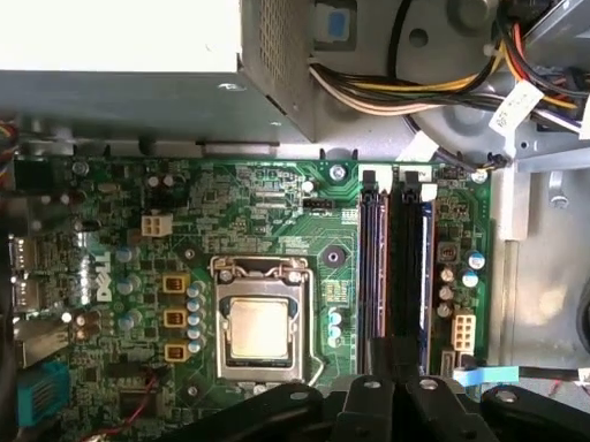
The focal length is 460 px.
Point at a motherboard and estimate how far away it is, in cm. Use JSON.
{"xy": [184, 286], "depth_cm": 23.3}
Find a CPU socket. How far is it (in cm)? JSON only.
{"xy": [264, 291], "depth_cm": 23.4}
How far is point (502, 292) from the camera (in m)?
0.25
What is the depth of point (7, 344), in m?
0.19
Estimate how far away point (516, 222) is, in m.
0.24
